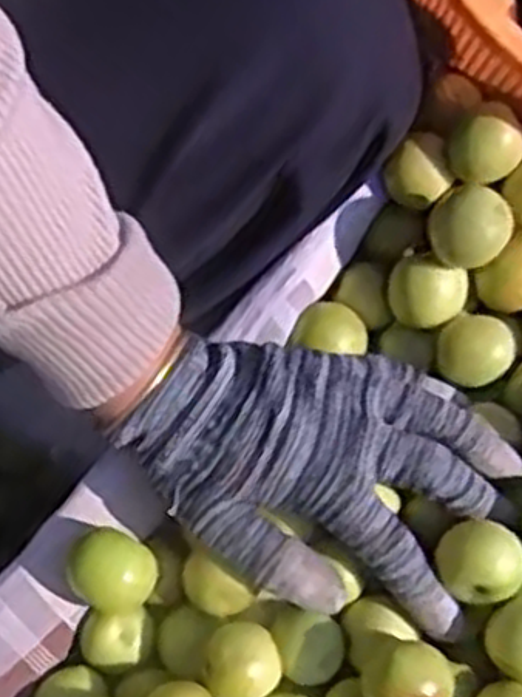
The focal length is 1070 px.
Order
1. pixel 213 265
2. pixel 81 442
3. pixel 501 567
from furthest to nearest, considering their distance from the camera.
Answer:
pixel 81 442, pixel 213 265, pixel 501 567

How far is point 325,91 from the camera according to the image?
1.429ft

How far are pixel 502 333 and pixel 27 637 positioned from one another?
0.24 meters

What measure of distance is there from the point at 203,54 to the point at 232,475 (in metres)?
0.17

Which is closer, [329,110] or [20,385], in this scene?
[329,110]

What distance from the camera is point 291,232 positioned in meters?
0.47

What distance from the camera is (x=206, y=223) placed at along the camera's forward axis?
460 mm

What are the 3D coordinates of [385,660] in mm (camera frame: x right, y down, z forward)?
(48, 120, 409)

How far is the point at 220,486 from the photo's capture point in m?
0.42

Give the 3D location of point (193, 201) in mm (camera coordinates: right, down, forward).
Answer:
(-28, -60, 457)

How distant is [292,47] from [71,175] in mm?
98

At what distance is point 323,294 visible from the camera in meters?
0.50

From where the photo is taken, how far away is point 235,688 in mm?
408

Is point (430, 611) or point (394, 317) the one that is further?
point (394, 317)

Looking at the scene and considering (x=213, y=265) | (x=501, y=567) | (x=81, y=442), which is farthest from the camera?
(x=81, y=442)

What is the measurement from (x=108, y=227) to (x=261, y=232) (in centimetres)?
7.6

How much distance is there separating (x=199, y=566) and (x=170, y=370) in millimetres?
81

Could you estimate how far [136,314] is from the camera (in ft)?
1.38

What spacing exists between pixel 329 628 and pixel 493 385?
13.1cm

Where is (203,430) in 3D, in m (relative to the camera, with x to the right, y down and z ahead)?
(-0.023, 0.032, 0.427)

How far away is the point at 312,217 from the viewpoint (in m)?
0.46

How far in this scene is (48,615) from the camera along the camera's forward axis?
438 millimetres

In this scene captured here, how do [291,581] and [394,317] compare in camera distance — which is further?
[394,317]
